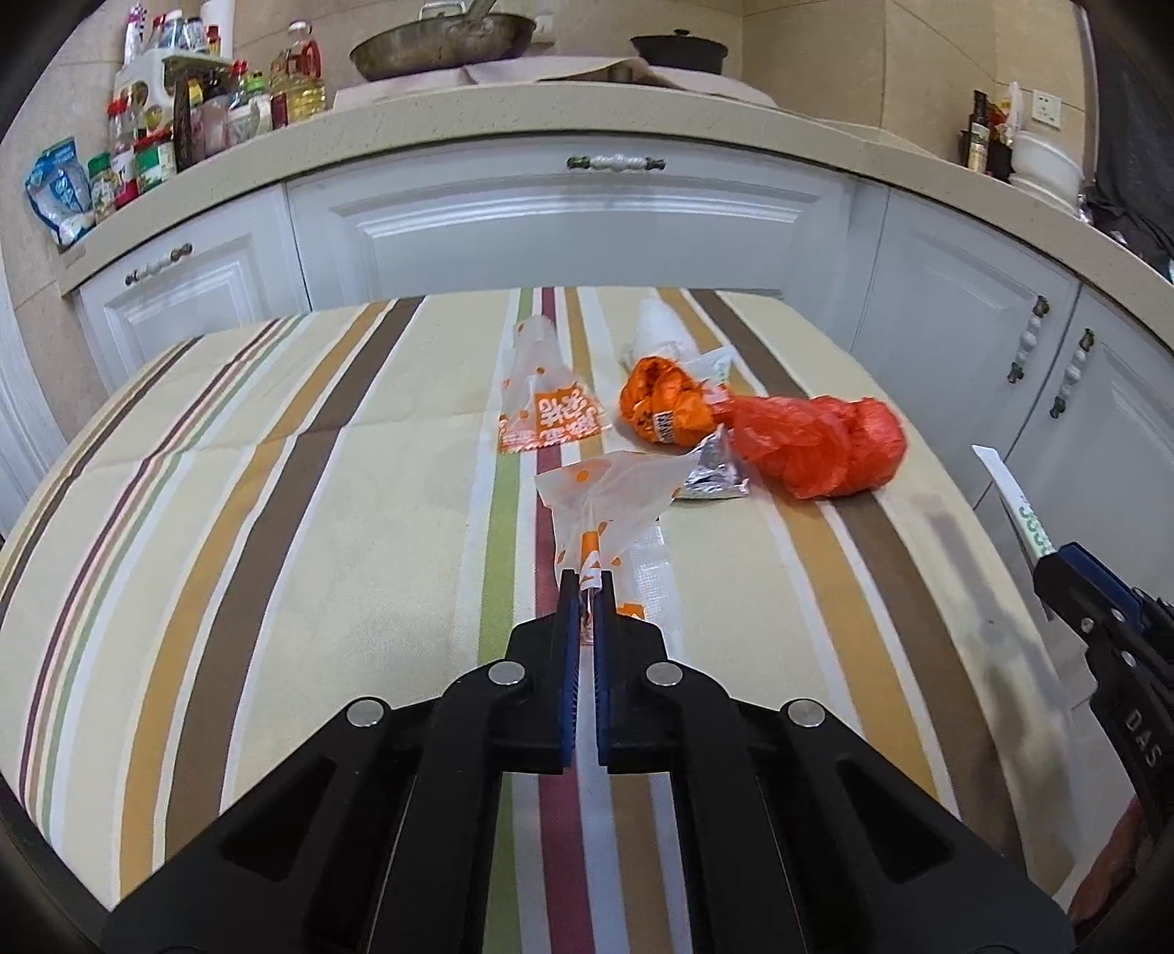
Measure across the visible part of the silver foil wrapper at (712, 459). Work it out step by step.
Real span ≈ 2.9 cm
Edges: (712, 434), (712, 500)
Span in pixels = 500 - 434 = 66 px
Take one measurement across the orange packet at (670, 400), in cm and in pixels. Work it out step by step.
Real span ≈ 4.0 cm
Edges: (638, 437), (692, 377)
Span in pixels = sqrt((692 - 638)^2 + (437 - 377)^2) = 81 px
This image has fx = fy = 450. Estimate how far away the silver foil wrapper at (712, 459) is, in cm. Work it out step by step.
Depth = focal length * real span / span in pixels = 450 * 2.9 / 66 = 19.8 cm
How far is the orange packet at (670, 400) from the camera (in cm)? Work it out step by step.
Depth = focal length * real span / span in pixels = 450 * 4.0 / 81 = 22.2 cm
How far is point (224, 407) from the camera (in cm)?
26.9
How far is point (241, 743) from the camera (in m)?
0.106
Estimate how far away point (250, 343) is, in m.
0.356
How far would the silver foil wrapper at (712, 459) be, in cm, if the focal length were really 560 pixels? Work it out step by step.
Depth = focal length * real span / span in pixels = 560 * 2.9 / 66 = 24.6 cm
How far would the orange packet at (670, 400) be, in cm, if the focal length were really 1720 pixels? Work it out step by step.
Depth = focal length * real span / span in pixels = 1720 * 4.0 / 81 = 84.9 cm
